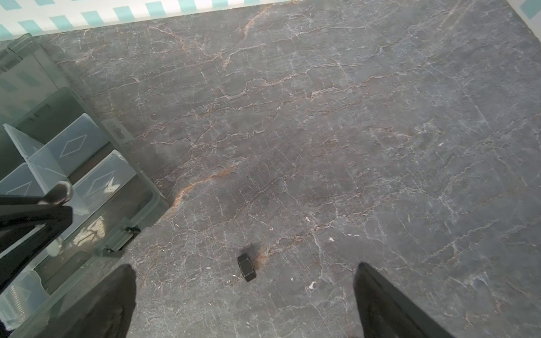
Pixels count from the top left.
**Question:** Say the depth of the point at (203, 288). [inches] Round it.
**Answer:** 9

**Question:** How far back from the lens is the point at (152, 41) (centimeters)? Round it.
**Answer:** 34

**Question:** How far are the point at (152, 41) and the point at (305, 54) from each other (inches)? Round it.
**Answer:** 10

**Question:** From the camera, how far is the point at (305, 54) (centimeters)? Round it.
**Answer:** 34

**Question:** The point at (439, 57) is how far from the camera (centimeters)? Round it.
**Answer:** 34

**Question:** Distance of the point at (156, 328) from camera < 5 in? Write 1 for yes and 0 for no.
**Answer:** 0

